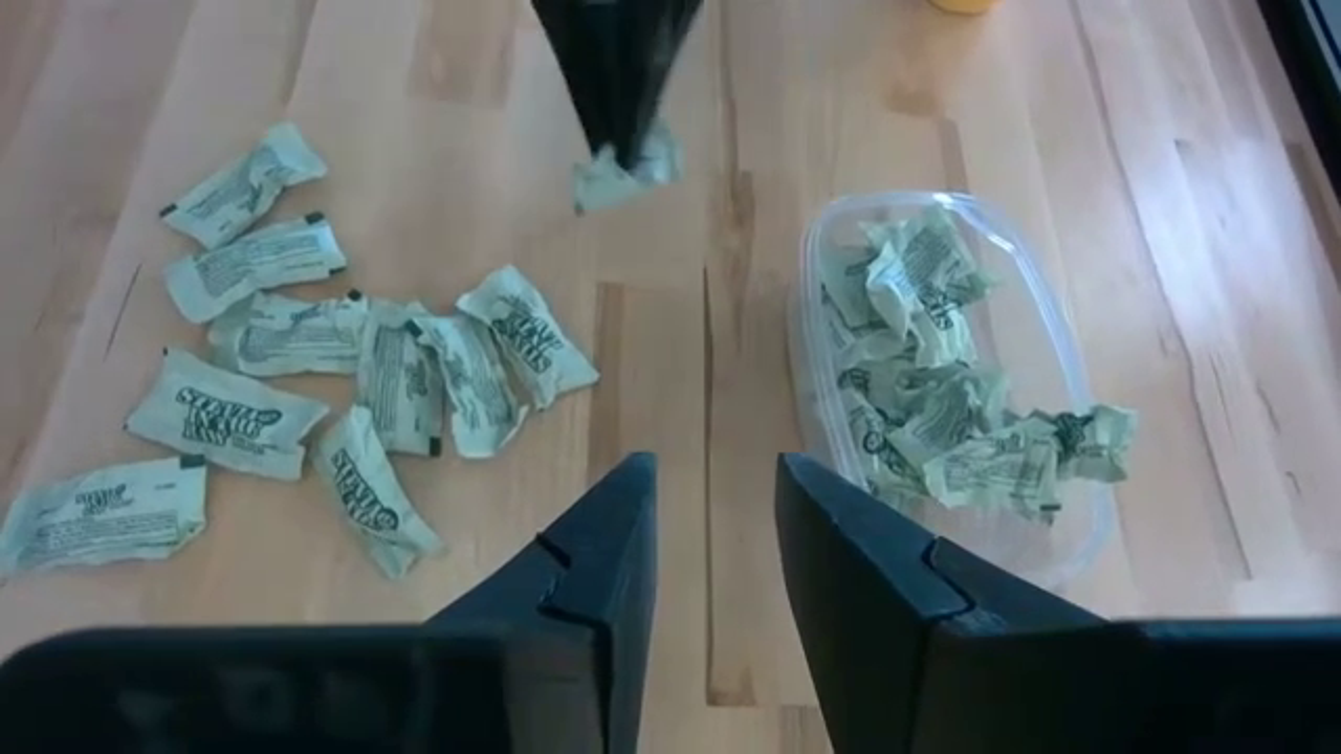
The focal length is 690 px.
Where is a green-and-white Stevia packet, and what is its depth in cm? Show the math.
Position in the image: (221, 417)
Endpoints: (151, 390), (303, 446)
Apparent size = sqrt((303 - 151)^2 + (446 - 390)^2) = 162 px
True size: about 5.4 cm
Distance = focal length * true size / apparent size = 690 * 5.4 / 162 = 23.0 cm
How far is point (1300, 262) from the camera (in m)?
0.347
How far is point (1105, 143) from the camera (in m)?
0.354
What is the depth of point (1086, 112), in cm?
36.0
